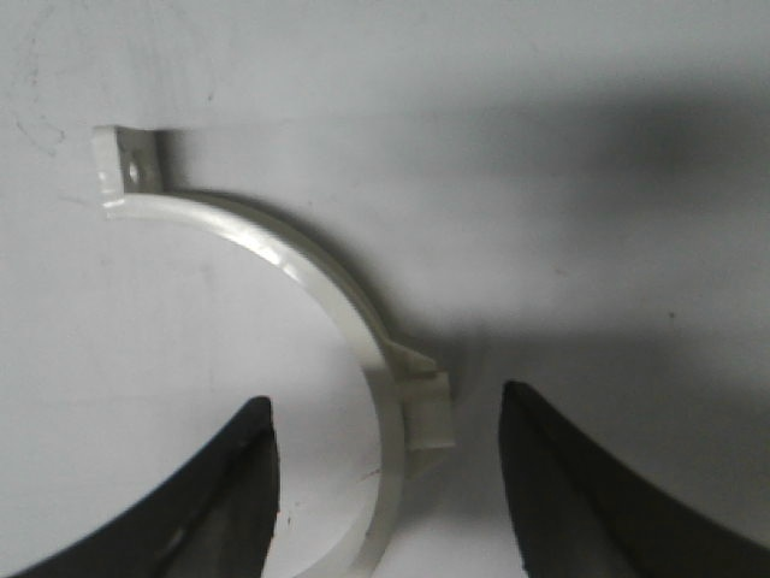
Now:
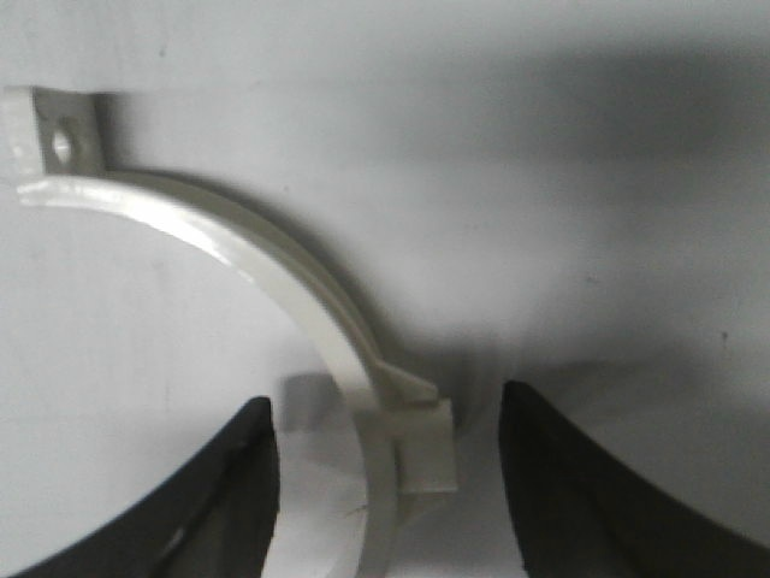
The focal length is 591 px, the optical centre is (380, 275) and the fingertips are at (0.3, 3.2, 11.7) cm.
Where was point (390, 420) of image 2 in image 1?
[398, 390]
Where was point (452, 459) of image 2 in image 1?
[450, 420]
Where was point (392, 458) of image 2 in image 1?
[401, 421]
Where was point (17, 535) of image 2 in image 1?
[78, 505]
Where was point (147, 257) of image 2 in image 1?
[197, 262]
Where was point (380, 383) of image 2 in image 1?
[390, 360]
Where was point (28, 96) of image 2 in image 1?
[113, 133]
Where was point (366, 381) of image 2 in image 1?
[380, 359]
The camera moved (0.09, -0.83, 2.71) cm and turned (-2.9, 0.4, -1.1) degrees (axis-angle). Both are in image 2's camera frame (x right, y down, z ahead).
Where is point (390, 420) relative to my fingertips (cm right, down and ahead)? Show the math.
In image 1: (398, 390)
Lens distortion: small
Without the rotation = (398, 390) rotated by (2.9, -0.4, 1.1) degrees = (392, 359)
Parallax in y = 359 - 420 = -61 px
Pixels from centre = 359 - 275 = 84 px
Depth = (focal length × move down - pixels from centre × move ahead) / parallax = (591 × (-0.83) - 84 × 2.71) / (-61) = (-490.53 - 227.64) / (-61) = -718.17 / (-61) = 11.8 cm
Right of the camera = (x - centre x) × depth / focal length = (390 - 380) × 11.8 / 591 = 0.2 cm
Down from the camera = (y - centre y) × depth / focal length = (420 - 275) × 11.8 / 591 = 2.9 cm
Offset = (right, down, depth) - fingertips = (0.2, 2.9, 11.8) - (0.3, 3.2, 11.7) = (-0.1, -0.3, 0.1) cm
Between the fingers? yes
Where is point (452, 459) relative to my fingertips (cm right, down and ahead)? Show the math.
In image 1: (450, 420)
Lens distortion: small
Without the rotation = (450, 420) rotated by (2.9, -0.4, 1.1) degrees = (443, 390)
Parallax in y = 390 - 459 = -69 px
Pixels from centre = 390 - 275 = 115 px
Depth = (focal length × move down - pixels from centre × move ahead) / parallax = (591 × (-0.83) - 115 × 2.71) / (-69) = (-490.53 - 311.65) / (-69) = -802.18 / (-69) = 11.6 cm
Right of the camera = (x - centre x) × depth / focal length = (452 - 380) × 11.6 / 591 = 1.4 cm
Down from the camera = (y - centre y) × depth / focal length = (459 - 275) × 11.6 / 591 = 3.6 cm
Offset = (right, down, depth) - fingertips = (1.4, 3.6, 11.6) - (0.3, 3.2, 11.7) = (1.1, 0.4, -0.1) cm
Between the fingers? yes
